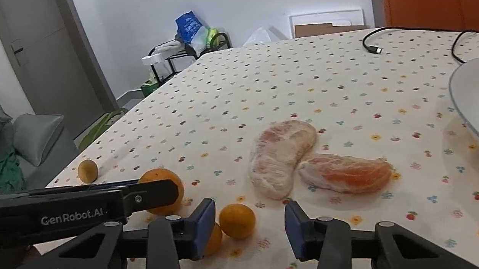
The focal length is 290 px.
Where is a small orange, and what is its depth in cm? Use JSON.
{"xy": [237, 220], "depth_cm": 18.1}
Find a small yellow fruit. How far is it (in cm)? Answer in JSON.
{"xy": [87, 168], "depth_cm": 29.6}
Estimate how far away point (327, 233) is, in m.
0.087
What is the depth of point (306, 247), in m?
0.093
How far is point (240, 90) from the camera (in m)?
0.400
